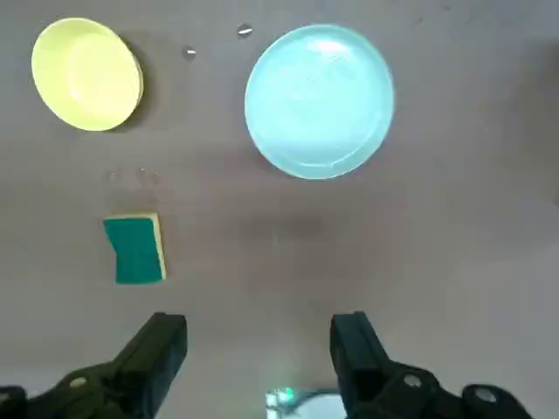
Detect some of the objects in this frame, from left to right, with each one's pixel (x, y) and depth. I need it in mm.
yellow bowl: [83, 71]; 410 mm
green sponge: [135, 240]; 466 mm
light blue plate: [319, 102]; 429 mm

